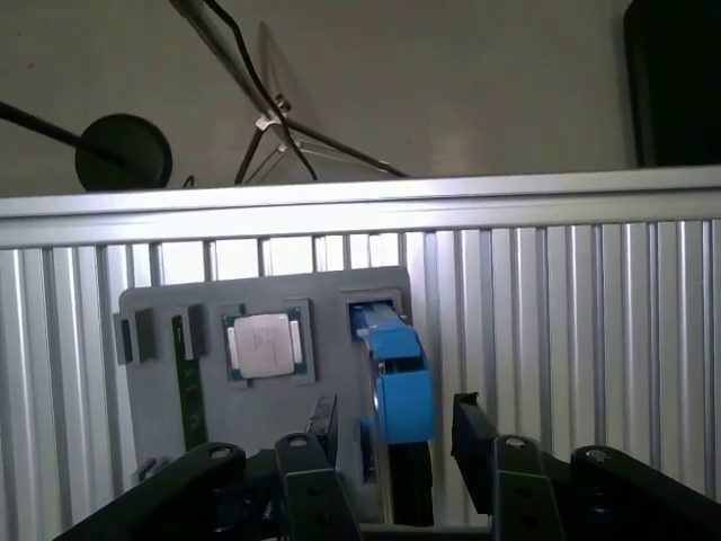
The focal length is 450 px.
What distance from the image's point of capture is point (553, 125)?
1.127 metres

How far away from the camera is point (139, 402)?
31.5 cm

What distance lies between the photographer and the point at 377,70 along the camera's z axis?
1.124 meters

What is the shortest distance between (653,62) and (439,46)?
50.7 cm

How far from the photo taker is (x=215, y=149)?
113.6cm

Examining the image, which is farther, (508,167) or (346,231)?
(508,167)

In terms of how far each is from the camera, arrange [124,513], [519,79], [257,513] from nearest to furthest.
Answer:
[124,513] → [257,513] → [519,79]

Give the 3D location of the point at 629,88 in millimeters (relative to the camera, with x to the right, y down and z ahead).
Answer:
(686, -479, 1123)

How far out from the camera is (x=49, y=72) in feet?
3.732

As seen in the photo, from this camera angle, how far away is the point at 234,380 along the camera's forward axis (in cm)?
30.4

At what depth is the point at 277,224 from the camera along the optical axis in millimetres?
318

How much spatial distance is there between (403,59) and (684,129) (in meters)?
0.690

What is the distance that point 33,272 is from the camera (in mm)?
321

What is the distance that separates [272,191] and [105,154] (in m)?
0.967

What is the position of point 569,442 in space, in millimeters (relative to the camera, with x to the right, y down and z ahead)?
(152, 120, 321)

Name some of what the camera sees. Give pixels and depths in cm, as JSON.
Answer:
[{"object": "beige floor", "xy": [473, 80], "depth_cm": 112.6}]

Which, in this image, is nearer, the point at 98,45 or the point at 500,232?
the point at 500,232

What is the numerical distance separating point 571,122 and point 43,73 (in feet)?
4.469
